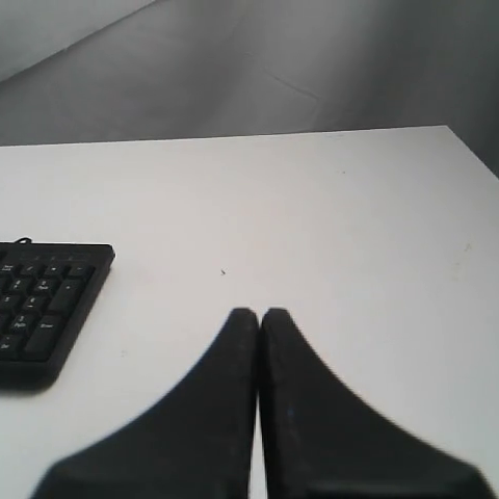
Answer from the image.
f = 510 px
To center on the keyboard located at x=5, y=306, the arm must translate left.
In camera coordinates, the keyboard located at x=5, y=306 has a depth of thirty-seven centimetres.
